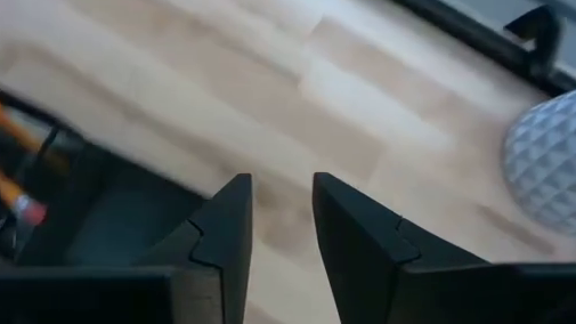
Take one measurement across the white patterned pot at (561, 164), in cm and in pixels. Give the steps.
True size ≈ 11.6 cm
Opposite edges: (562, 96), (562, 231)
Size in the image = 231 − 96 = 135 px
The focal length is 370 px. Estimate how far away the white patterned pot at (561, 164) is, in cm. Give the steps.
Distance from the camera = focal length × true size / size in the image = 370 × 11.6 / 135 = 31.8 cm
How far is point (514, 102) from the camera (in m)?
0.373
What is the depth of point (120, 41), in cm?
33.7
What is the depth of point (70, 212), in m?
0.289
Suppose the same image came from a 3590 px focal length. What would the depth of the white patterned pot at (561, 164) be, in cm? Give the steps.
Distance from the camera = focal length × true size / size in the image = 3590 × 11.6 / 135 = 308.5 cm
